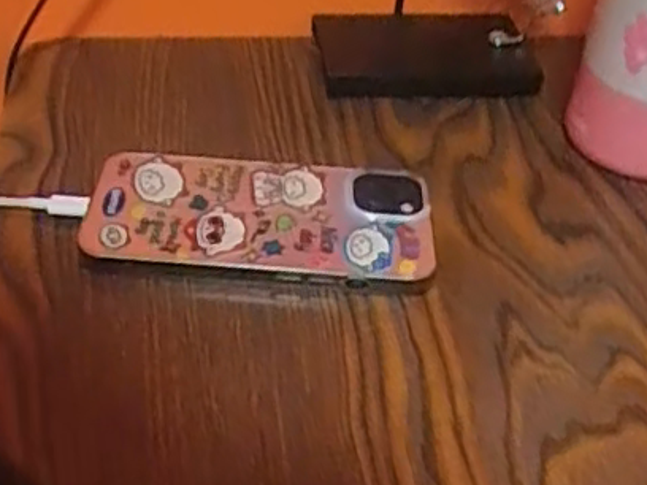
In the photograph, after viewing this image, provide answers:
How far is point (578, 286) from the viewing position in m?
0.360

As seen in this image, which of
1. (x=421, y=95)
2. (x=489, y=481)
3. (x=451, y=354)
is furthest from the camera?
(x=421, y=95)

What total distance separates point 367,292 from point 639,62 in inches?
5.83

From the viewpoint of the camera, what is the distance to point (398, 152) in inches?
15.80

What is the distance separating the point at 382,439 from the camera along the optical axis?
0.299 m

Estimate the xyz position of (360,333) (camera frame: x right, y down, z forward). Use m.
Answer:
(0.013, 0.033, 0.331)

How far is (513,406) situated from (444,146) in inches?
5.57

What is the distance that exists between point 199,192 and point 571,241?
155 millimetres

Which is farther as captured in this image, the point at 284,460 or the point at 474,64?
the point at 474,64

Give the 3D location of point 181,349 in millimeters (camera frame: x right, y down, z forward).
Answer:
(-52, 39, 325)

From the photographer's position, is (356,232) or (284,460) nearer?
(284,460)

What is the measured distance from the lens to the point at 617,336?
0.345 meters

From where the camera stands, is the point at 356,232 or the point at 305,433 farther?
the point at 356,232

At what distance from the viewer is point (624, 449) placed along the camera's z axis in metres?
0.308

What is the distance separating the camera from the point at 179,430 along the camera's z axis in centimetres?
30.2

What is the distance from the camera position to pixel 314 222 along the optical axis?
1.175 feet

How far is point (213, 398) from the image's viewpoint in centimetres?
31.1

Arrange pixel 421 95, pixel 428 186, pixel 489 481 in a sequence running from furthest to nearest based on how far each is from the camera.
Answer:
1. pixel 421 95
2. pixel 428 186
3. pixel 489 481

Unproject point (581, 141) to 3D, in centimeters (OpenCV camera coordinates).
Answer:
(11.7, -4.6, 41.7)

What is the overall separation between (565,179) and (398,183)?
86 mm

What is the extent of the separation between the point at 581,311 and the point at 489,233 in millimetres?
50

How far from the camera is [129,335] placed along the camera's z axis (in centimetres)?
33.3

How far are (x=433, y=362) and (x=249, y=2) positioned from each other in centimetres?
39.7
